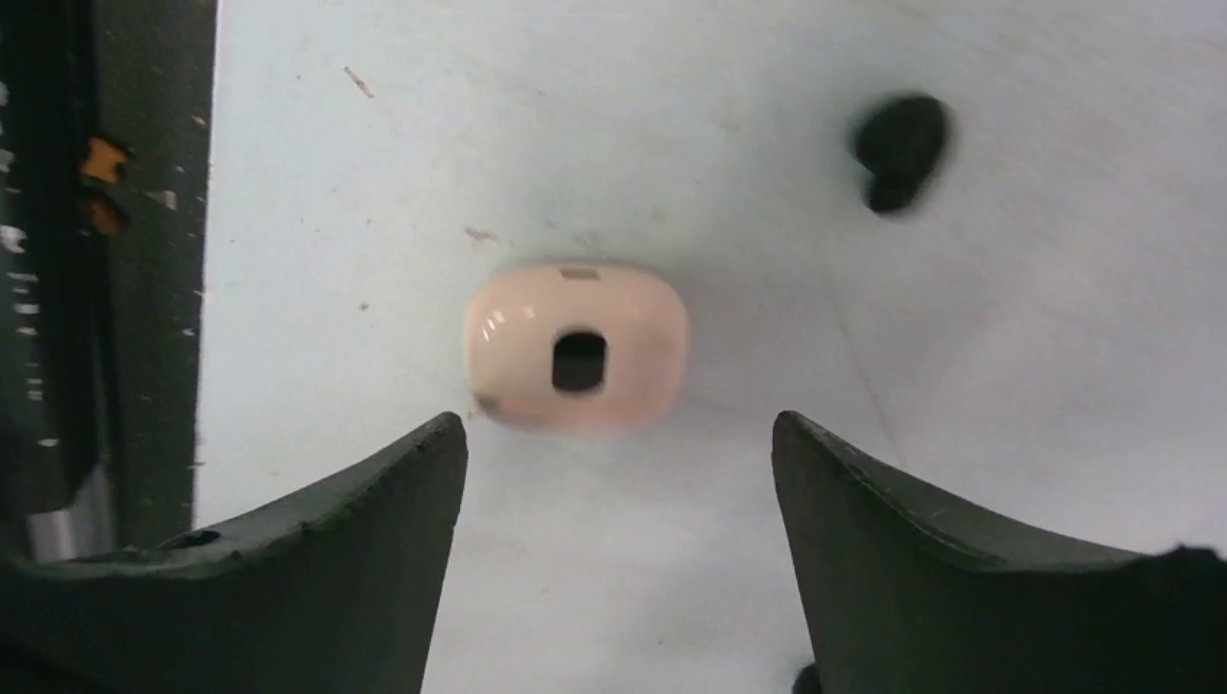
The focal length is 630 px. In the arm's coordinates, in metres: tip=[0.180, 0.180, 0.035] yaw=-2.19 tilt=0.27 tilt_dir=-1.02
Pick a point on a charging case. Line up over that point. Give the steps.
Charging case: pixel (576, 328)
Where the gripper would land: (614, 411)
Gap right in the picture: about -0.008 m
Gap up in the picture: about 0.025 m
Picture right, in the arm's axes = (cos(yaw), sin(yaw)) = (cos(-2.19), sin(-2.19)) = (-0.580, -0.814)
Picture up, in the arm's axes = (-sin(yaw), cos(yaw)) = (0.814, -0.580)
Move = gap right * picture right + gap up * picture up = -0.008 * (-0.580, -0.814) + 0.025 * (0.814, -0.580) = (0.025, -0.008) m
New position = tip + move = (0.180, 0.180) + (0.025, -0.008) = (0.205, 0.172) m
Length of the move = sqrt(0.025^2 + (-0.008)^2) = 0.026 m
Already lined up (within 0.02 m)? 0.026 >= 0.02, so no
